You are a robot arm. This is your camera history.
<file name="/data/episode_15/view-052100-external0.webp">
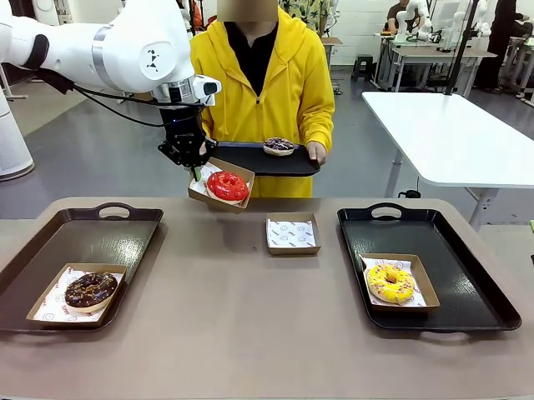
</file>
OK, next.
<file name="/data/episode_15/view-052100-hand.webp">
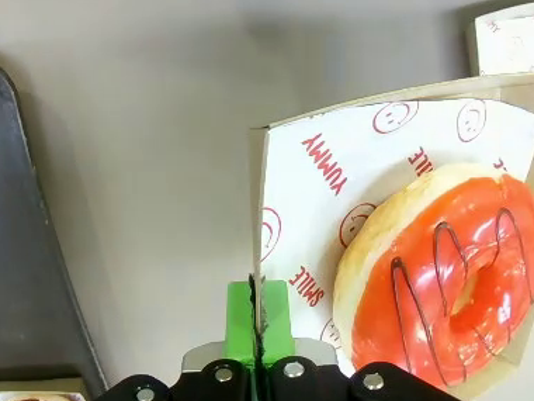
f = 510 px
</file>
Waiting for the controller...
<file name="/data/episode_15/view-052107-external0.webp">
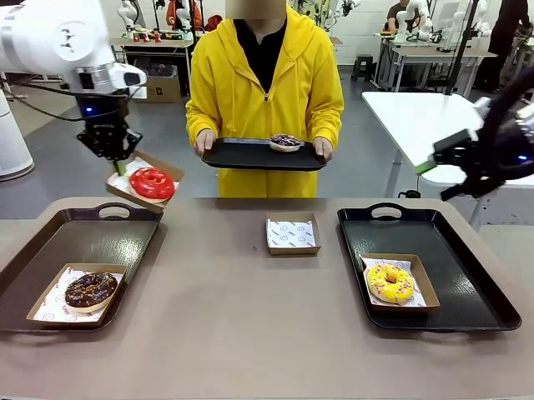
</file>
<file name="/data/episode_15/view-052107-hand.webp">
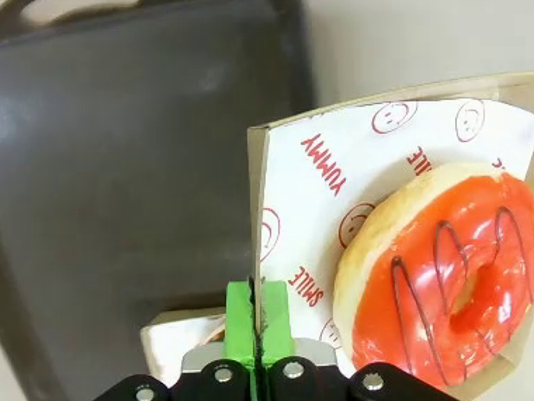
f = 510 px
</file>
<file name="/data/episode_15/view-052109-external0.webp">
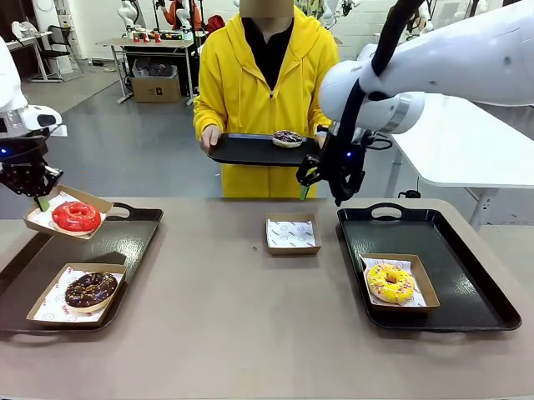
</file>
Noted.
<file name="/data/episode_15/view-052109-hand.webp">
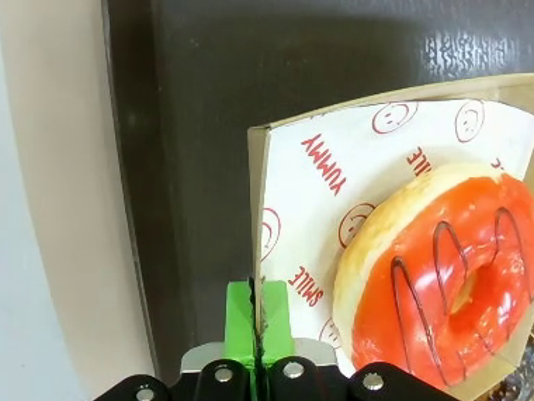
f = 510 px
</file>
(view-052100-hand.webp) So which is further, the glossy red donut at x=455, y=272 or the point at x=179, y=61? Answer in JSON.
{"result": "point at x=179, y=61"}

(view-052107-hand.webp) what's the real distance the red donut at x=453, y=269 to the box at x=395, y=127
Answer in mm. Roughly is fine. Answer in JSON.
{"result_mm": 53}

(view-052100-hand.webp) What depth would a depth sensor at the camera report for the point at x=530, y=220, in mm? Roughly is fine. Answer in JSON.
{"result_mm": 172}

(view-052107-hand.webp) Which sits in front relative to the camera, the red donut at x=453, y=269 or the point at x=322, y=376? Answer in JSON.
{"result": "point at x=322, y=376"}

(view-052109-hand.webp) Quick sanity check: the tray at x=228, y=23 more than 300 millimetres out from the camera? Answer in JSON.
{"result": false}

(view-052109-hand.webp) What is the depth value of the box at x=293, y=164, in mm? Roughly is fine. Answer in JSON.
{"result_mm": 137}

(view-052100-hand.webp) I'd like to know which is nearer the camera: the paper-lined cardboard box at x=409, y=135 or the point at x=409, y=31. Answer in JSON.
{"result": "paper-lined cardboard box at x=409, y=135"}

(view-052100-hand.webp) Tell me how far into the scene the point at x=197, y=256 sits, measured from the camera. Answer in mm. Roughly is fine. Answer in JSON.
{"result_mm": 347}

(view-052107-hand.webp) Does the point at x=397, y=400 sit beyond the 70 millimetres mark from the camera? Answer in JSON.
{"result": true}

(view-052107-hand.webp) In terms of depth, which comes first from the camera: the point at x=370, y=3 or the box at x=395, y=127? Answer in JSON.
{"result": "box at x=395, y=127"}

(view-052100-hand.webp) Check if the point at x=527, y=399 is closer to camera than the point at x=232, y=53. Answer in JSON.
{"result": false}

